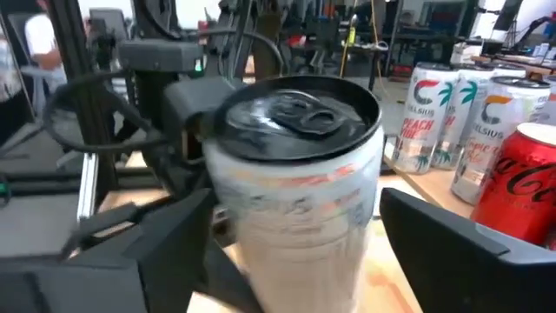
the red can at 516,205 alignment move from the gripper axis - right 216mm, then down 82mm
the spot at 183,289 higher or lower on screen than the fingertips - lower
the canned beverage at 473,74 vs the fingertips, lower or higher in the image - higher
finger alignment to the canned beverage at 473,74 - right 257mm, then up 25mm
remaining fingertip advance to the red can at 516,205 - 135mm
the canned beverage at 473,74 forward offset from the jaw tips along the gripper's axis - 299mm
